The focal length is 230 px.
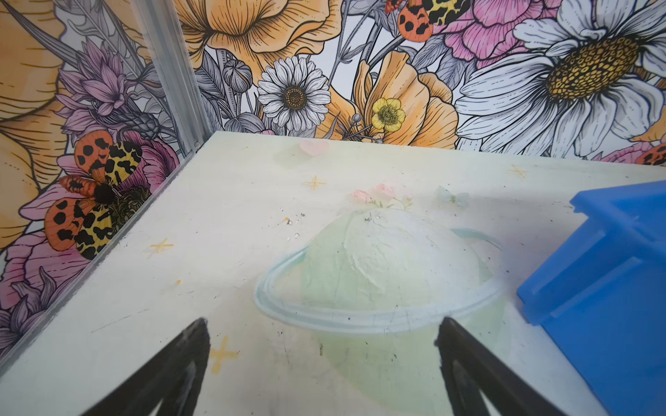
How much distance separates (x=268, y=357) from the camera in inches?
7.42

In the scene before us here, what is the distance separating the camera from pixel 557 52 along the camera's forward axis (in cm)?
33.8

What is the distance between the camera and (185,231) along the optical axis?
27.9cm

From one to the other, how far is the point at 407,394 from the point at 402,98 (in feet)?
1.255

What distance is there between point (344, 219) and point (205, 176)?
0.220 m

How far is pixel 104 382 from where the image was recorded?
174mm

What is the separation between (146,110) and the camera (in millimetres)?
365

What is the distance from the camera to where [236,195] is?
32.8cm

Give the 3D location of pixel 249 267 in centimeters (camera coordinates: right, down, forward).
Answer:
(-8.1, 6.5, 24.7)

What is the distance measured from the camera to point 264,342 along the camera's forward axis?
0.197 m

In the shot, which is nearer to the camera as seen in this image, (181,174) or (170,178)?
(181,174)

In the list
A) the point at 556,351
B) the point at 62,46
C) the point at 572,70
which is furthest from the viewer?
the point at 572,70

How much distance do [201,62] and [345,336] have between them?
457 mm

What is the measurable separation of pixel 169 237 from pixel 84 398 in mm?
140

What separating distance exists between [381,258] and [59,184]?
0.363m

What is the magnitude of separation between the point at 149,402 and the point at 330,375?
0.490 ft

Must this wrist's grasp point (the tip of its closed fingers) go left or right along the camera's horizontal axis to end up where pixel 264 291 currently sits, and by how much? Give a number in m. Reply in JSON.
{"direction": "left", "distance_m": 0.059}

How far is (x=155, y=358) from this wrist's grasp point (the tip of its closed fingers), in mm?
56

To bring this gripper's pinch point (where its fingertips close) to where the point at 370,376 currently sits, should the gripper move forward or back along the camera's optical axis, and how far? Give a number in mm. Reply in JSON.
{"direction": "forward", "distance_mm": 87}

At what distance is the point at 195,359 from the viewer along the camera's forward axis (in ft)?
0.275

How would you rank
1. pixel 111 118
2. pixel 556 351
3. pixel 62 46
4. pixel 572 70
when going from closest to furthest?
pixel 556 351 < pixel 62 46 < pixel 111 118 < pixel 572 70

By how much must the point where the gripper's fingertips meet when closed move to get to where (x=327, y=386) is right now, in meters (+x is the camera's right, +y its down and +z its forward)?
(0.002, 0.080, 0.082)

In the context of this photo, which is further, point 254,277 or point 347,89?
point 347,89

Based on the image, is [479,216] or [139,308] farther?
[479,216]

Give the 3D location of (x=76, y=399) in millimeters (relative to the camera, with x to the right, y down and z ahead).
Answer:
(-179, 133, 167)

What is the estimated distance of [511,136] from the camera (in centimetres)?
41.3

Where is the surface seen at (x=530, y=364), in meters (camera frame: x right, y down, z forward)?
(0.165, 0.123, 0.189)
